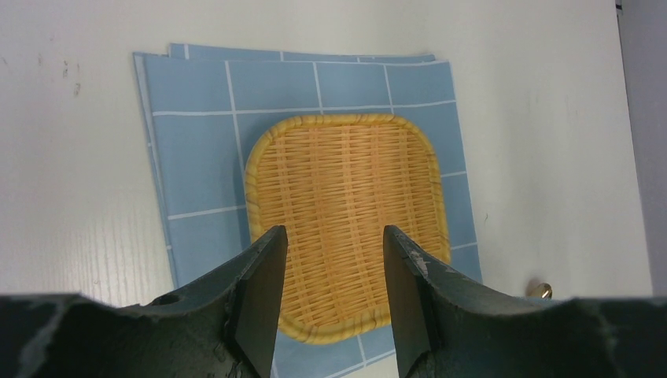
What distance separates the wicker plate at pixel (347, 181) from the camera?
A: 19.9 cm
B: 12.2 cm
C: 7.5 cm
D: 32.5 cm
-> D
Work out how far point (29, 35) is from the camera's viewpoint.
A: 4.4 cm
B: 24.1 cm
C: 7.8 cm
D: 13.7 cm
-> B
what depth is point (478, 152) at
A: 11.7 cm
B: 6.2 cm
C: 41.5 cm
D: 22.0 cm
-> C
How much is the distance from the wicker plate at pixel (347, 181) to point (478, 152)?
A: 19.0 cm
B: 10.7 cm
-> A
Going by depth from the camera, is point (498, 306) the nearer one relative to point (89, 221)?
A: No
B: Yes
-> B
distance from point (490, 226) to point (29, 35)?
A: 122.3 cm
B: 46.8 cm
C: 75.6 cm
-> B
quick check: point (490, 226) or point (243, 272) closer to cam?
A: point (243, 272)
B: point (490, 226)
-> A
